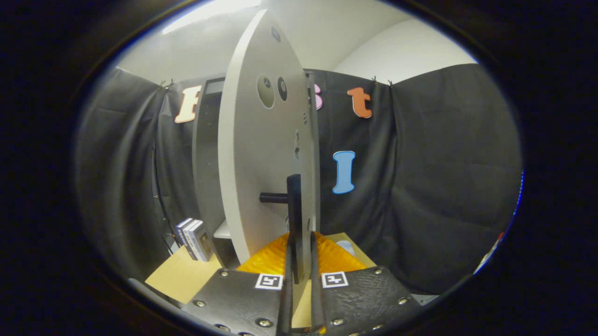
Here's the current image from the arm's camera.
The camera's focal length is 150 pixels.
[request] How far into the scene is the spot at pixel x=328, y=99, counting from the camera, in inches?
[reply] Around 16.2 inches.
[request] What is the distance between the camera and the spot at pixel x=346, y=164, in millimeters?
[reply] Around 460 millimeters.
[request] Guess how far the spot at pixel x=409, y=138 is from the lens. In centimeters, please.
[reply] Around 42.3 centimeters.
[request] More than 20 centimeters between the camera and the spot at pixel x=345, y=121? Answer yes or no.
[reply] Yes.
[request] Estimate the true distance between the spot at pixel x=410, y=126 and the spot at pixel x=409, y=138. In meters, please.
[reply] Around 0.050 meters.
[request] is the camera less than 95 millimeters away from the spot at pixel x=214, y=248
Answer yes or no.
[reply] No.
